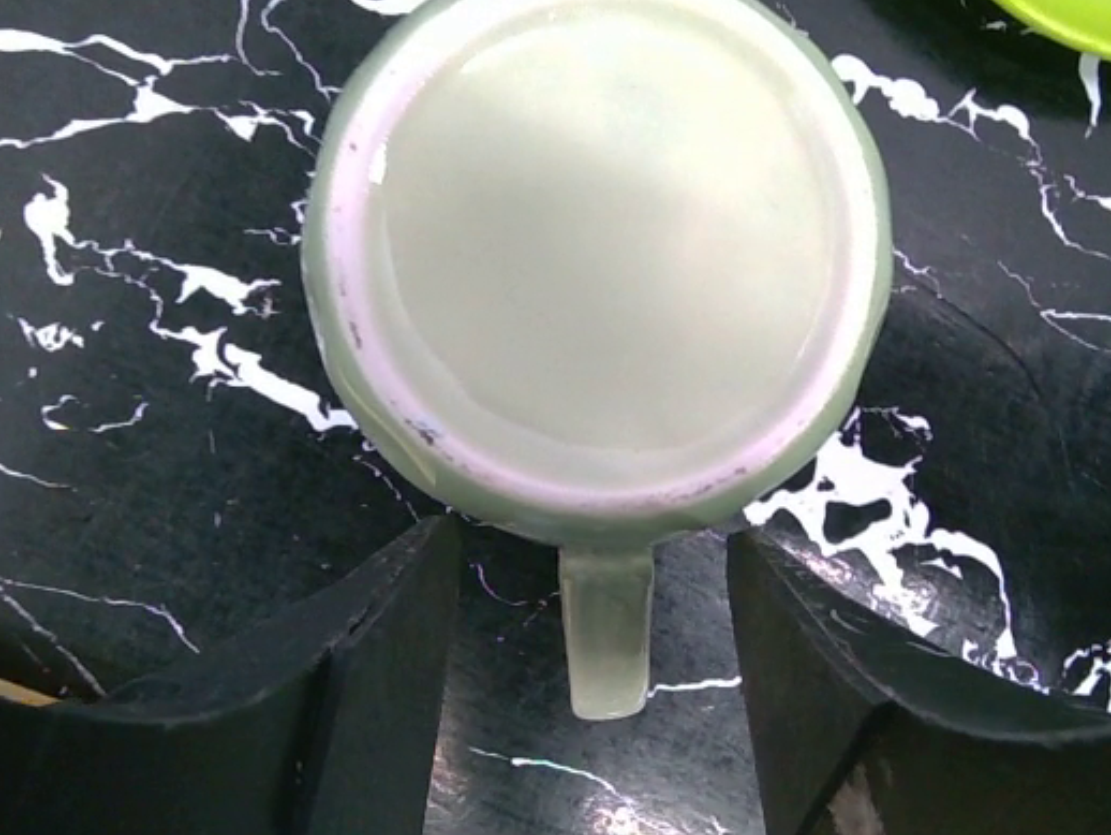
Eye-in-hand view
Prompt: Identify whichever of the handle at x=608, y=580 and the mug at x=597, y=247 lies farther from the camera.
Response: It's the handle.

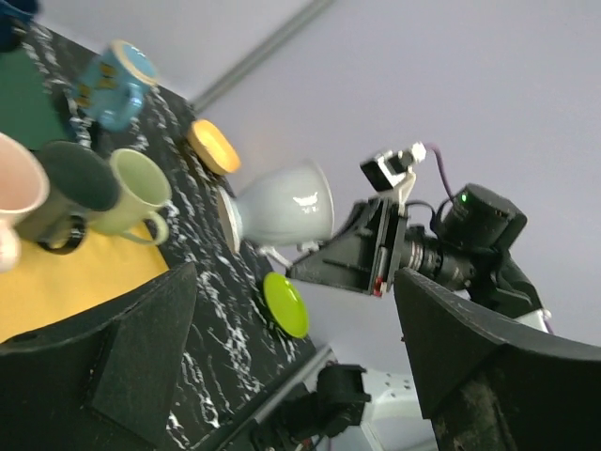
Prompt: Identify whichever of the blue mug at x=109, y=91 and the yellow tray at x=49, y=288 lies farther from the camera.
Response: It's the blue mug.

